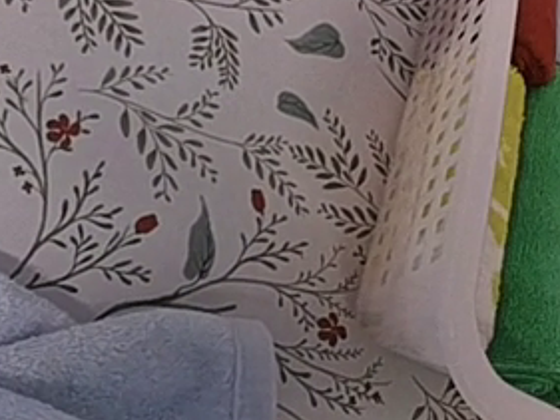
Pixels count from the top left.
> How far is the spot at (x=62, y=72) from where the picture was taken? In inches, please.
It's about 9.8 in away.
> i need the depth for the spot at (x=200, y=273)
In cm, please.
I'd estimate 26.2 cm.
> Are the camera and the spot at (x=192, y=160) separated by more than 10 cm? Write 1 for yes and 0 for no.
1
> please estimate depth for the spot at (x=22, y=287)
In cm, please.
The depth is 22.6 cm.
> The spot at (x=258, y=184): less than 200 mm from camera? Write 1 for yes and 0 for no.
0
